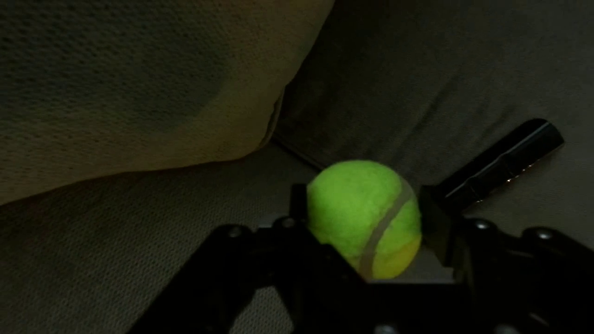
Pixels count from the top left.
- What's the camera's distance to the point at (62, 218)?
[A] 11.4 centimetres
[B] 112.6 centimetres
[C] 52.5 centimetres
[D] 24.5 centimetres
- D
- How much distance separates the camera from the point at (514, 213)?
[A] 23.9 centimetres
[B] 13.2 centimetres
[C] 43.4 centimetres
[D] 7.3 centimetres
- C
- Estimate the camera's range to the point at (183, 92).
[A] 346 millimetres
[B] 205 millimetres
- B
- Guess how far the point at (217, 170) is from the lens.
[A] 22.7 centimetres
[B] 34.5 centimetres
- B
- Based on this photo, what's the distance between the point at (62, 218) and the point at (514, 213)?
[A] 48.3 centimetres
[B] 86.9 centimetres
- A
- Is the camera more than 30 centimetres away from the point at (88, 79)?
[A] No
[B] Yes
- A
